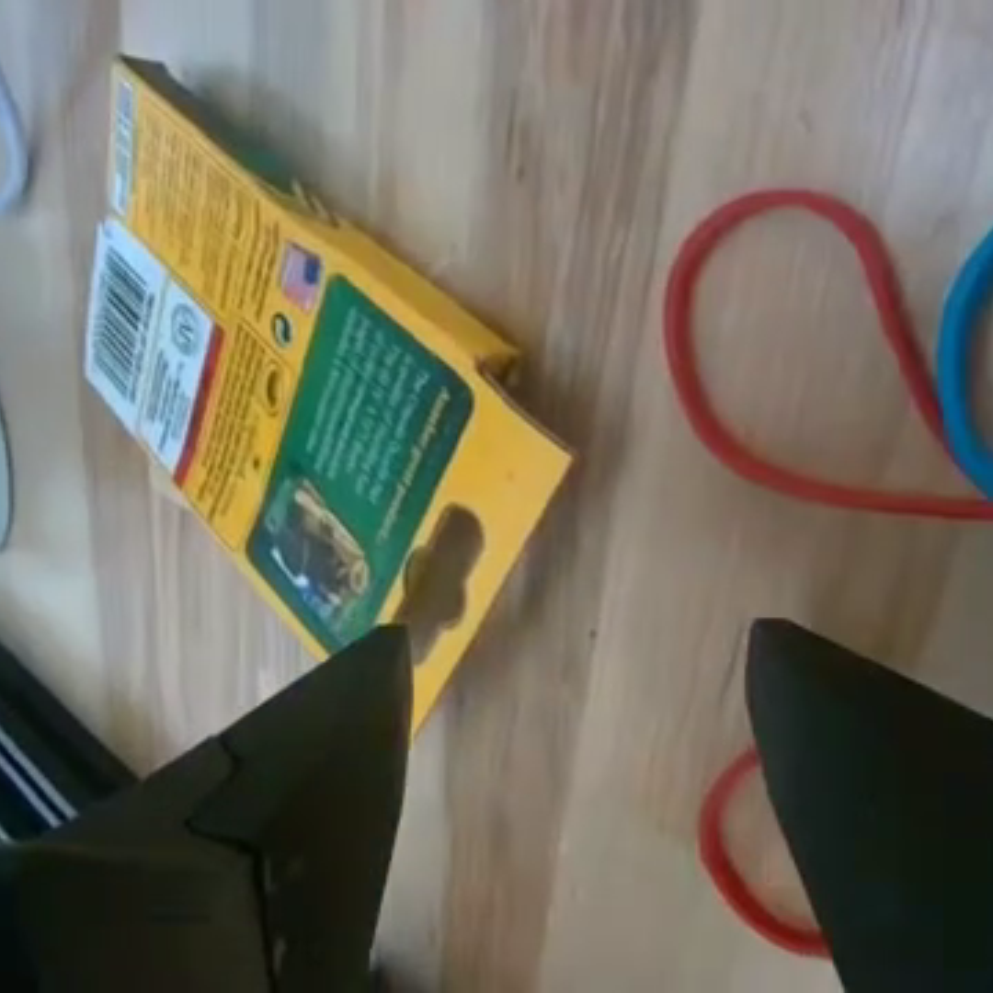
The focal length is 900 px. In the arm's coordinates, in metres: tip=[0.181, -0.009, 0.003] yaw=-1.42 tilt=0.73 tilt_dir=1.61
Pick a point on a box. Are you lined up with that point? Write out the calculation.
Box: pixel (291, 368)
Going straight down, the gripper lands at: (679, 612)
Offset right in the picture ≈ -0.067 m
Offset up in the picture ≈ 0.029 m
Picture right, in the arm's axes = (cos(yaw), sin(yaw)) = (cos(-1.42), sin(-1.42)) = (0.150, -0.989)
Picture up, in the arm's axes = (-sin(yaw), cos(yaw)) = (0.989, 0.150)
Move = offset right × picture right + offset up × picture up = -0.067 × (0.150, -0.989) + 0.029 × (0.989, 0.150) = (0.019, 0.071) m
Target = tip + move = (0.181, -0.009) + (0.019, 0.071) = (0.200, 0.062) m
Length of the move = √(0.019² + 0.071²) = 0.073 m
Lined up (within 0.02 m)? 0.073 ≥ 0.02, so no
